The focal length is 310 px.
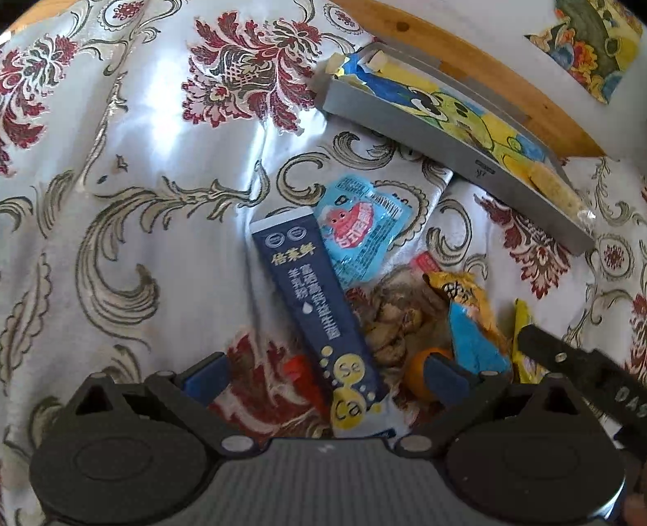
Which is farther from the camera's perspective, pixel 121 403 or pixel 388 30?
pixel 388 30

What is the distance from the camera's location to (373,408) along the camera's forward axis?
0.142 metres

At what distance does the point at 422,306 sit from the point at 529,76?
1.803 ft

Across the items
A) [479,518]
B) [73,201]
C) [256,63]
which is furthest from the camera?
[256,63]

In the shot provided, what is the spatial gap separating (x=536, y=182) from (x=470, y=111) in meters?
0.163

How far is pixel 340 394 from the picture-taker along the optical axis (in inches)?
5.74

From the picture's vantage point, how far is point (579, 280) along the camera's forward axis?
25.8 centimetres

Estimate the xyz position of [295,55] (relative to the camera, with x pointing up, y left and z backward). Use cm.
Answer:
(21.3, 2.9, -25.8)

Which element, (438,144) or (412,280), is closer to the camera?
(412,280)

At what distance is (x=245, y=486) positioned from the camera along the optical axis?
0.044 meters

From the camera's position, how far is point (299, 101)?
0.261 metres

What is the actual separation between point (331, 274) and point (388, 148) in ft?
0.581

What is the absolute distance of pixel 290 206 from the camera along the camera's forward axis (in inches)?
9.00

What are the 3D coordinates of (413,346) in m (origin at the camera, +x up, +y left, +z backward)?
(-0.054, -0.059, -0.188)

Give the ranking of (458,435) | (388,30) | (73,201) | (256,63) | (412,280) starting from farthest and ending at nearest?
(388,30) > (256,63) > (412,280) > (73,201) > (458,435)

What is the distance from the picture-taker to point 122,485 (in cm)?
3.6

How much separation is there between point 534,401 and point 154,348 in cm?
15.9

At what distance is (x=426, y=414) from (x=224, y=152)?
0.230 metres

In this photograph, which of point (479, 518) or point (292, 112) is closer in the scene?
point (479, 518)

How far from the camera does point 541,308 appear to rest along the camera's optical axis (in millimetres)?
248

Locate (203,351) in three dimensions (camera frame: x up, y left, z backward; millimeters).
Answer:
(-45, 63, -144)

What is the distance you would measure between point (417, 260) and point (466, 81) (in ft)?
1.283

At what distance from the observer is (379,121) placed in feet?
0.874
